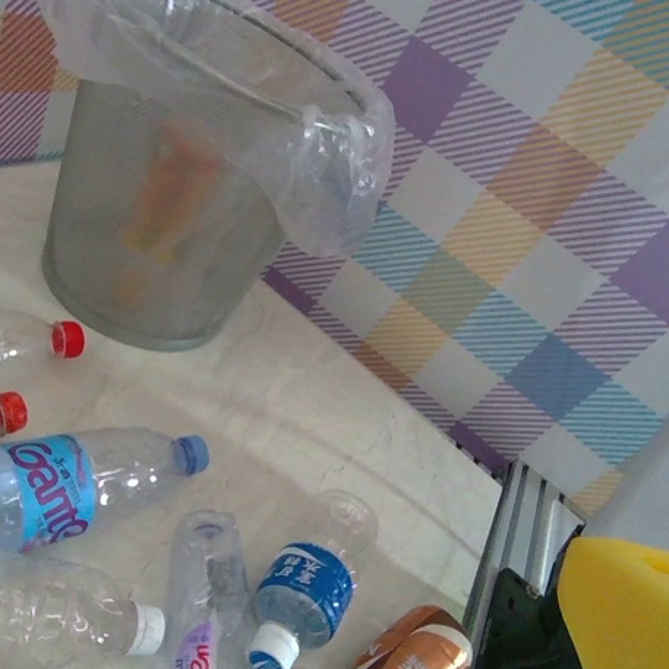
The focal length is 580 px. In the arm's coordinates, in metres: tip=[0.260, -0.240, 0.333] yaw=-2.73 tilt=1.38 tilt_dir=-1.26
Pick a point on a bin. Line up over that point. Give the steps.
Bin: pixel (173, 191)
Going straight down, the gripper lands: below the picture
Error right in the picture ≈ -0.022 m
Error up in the picture ≈ 0.396 m
Picture right, in the arm's axes = (cos(yaw), sin(yaw)) = (cos(-2.73), sin(-2.73)) = (-0.916, -0.400)
Picture up, in the arm's axes = (-sin(yaw), cos(yaw)) = (0.400, -0.916)
Move = error right × picture right + error up × picture up = -0.022 × (-0.916, -0.400) + 0.396 × (0.400, -0.916) = (0.179, -0.354) m
New position = tip + move = (0.260, -0.240) + (0.179, -0.354) = (0.439, -0.594) m
Length of the move = √(0.179² + (-0.354)²) = 0.397 m
Lined up before moving (within 0.02 m)? 0.397 ≥ 0.02, so no
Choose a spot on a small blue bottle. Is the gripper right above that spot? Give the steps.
Small blue bottle: pixel (305, 586)
Going straight down, the gripper lands: below the picture
Error right in the picture ≈ 0.154 m
Error up in the picture ≈ 0.164 m
Picture right, in the arm's axes = (cos(yaw), sin(yaw)) = (cos(-2.73), sin(-2.73)) = (-0.916, -0.400)
Picture up, in the arm's axes = (-sin(yaw), cos(yaw)) = (0.400, -0.916)
Move = error right × picture right + error up × picture up = 0.154 × (-0.916, -0.400) + 0.164 × (0.400, -0.916) = (-0.075, -0.212) m
New position = tip + move = (0.260, -0.240) + (-0.075, -0.212) = (0.185, -0.452) m
Length of the move = √((-0.075)² + (-0.212)²) = 0.225 m
Lined up (within 0.02 m)? 0.225 ≥ 0.02, so no
